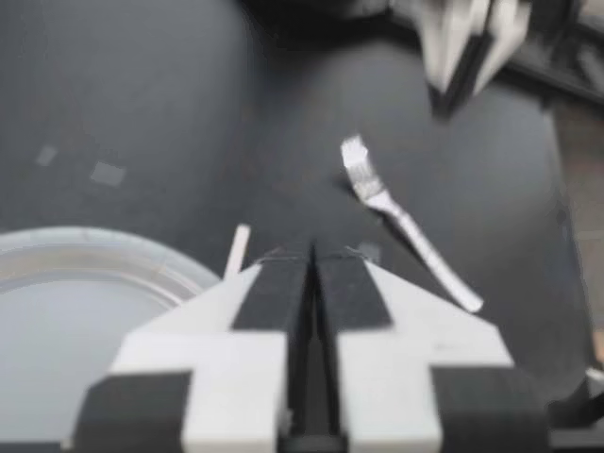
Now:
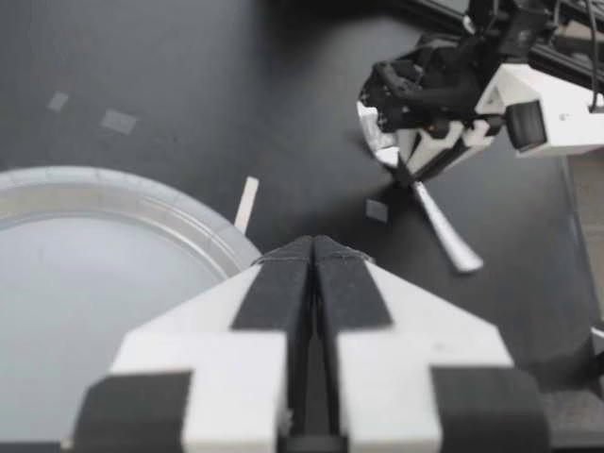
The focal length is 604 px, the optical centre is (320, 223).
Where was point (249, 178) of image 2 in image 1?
[239, 227]
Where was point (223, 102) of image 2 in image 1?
[213, 146]
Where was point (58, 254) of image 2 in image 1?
[45, 321]
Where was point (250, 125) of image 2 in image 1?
[241, 169]
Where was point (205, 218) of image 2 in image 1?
[193, 274]
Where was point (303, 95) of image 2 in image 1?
[295, 133]
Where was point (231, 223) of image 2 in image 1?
[220, 278]
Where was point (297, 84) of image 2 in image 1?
[290, 121]
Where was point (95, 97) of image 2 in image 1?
[84, 149]
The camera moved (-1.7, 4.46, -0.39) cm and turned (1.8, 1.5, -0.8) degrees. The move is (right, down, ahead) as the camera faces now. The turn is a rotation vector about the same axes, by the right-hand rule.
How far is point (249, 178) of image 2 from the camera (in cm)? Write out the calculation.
In image 1: (239, 227)
Lens distortion: small
With the camera's turn undone = (239, 227) rotated by (-1.8, -1.5, 0.8) degrees = (223, 245)
Disparity in y = 245 − 178 = 67 px
Pixels from centre = 245 − 223 = 22 px
Depth = (focal length × move down − pixels from centre × move ahead) ÷ disparity = (604 × 4.46 − 22 × (-0.39)) ÷ 67 = (2693.84 − (-8.58)) ÷ 67 = 2702.42 ÷ 67 = 40.3 cm
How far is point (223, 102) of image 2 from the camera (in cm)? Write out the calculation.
In image 1: (213, 146)
Lens distortion: small
With the camera's turn undone = (213, 146) rotated by (-1.8, -1.5, 0.8) degrees = (198, 163)
Disparity in y = 163 − 102 = 61 px
Pixels from centre = 163 − 223 = -60 px
Depth = (focal length × move down − pixels from centre × move ahead) ÷ disparity = (604 × 4.46 − (-60) × (-0.39)) ÷ 61 = (2693.84 − 23.4) ÷ 61 = 2670.44 ÷ 61 = 43.8 cm
